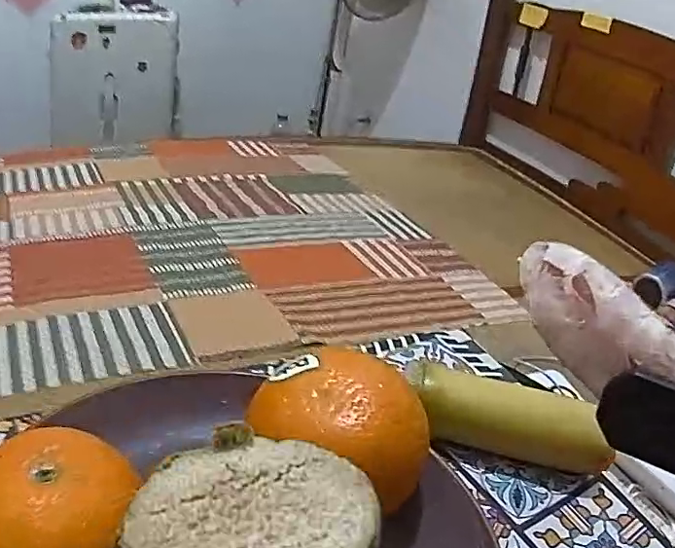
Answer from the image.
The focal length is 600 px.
Q: Is it the case that the surface at <271, 504> is closer to the camera than the surface at <165, 329>? Write 1 for yes and 0 for no.
A: 1
Q: Is it the case that the surface at <337, 377> is closer to the camera than the surface at <552, 494>? Write 1 for yes and 0 for no.
A: 1
Q: Is it the case that the surface at <514, 188> is closer to the camera than the surface at <41, 289>? Write 1 for yes and 0 for no.
A: 0
Q: Range to the surface at <556, 339> (centimeters)?
A: 13.5 centimetres
